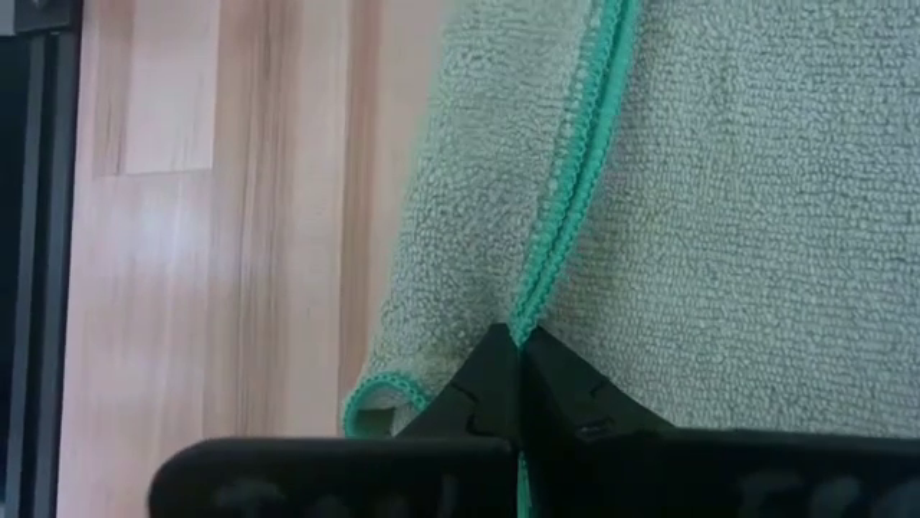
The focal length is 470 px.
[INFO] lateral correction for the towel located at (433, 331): left
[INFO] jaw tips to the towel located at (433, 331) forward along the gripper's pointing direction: 0.005 metres
